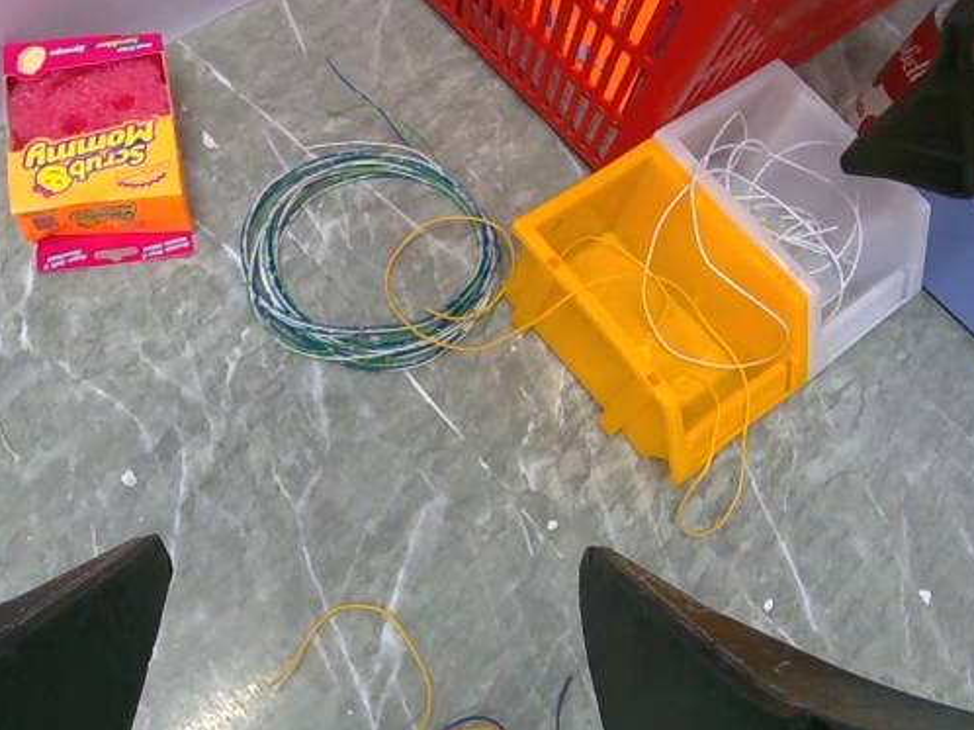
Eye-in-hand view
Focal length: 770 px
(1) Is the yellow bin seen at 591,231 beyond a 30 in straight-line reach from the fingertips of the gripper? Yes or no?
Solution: No
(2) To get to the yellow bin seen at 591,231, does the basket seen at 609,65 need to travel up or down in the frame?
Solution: Down
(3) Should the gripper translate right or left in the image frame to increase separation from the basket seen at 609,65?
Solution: Left
